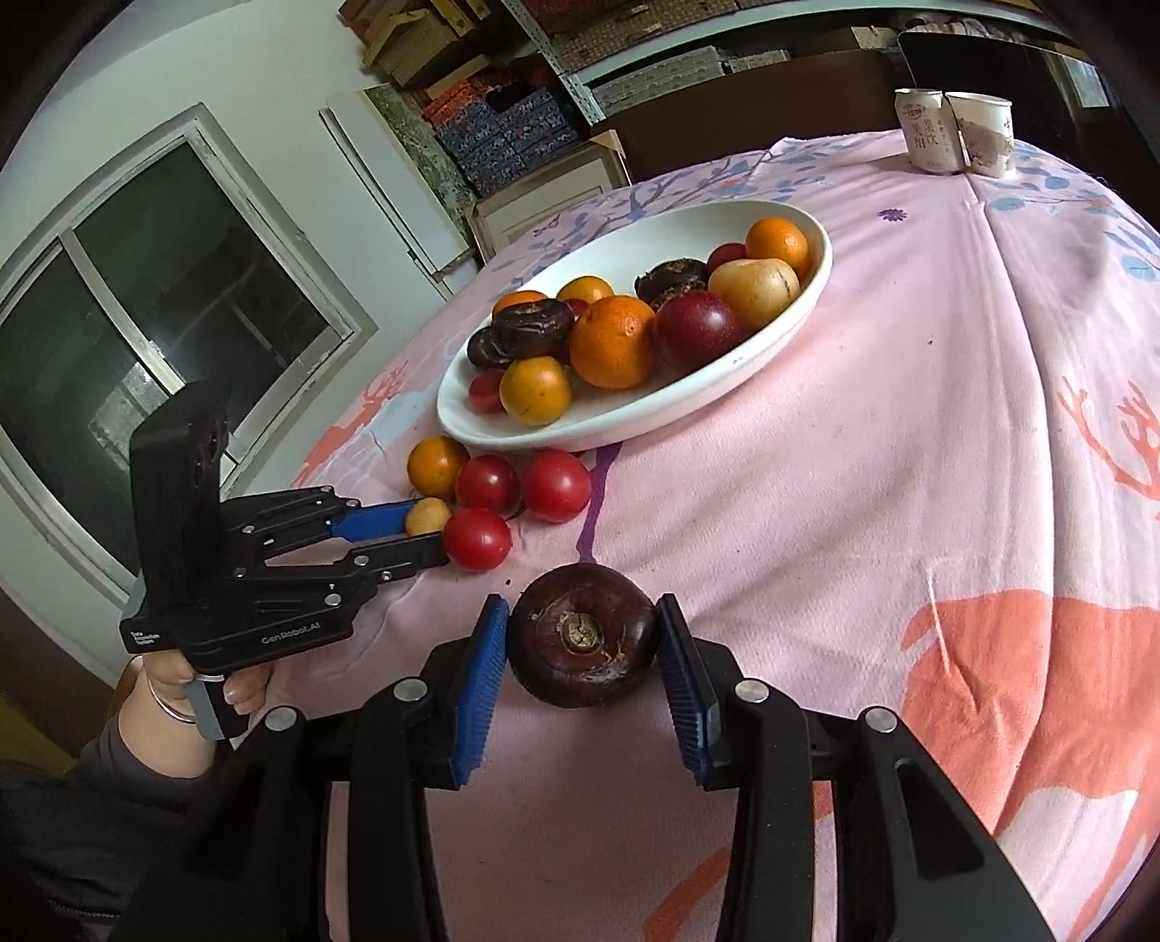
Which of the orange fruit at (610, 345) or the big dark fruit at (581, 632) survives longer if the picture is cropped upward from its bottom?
the orange fruit
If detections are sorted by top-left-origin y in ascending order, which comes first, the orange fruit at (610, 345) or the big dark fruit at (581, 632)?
the orange fruit
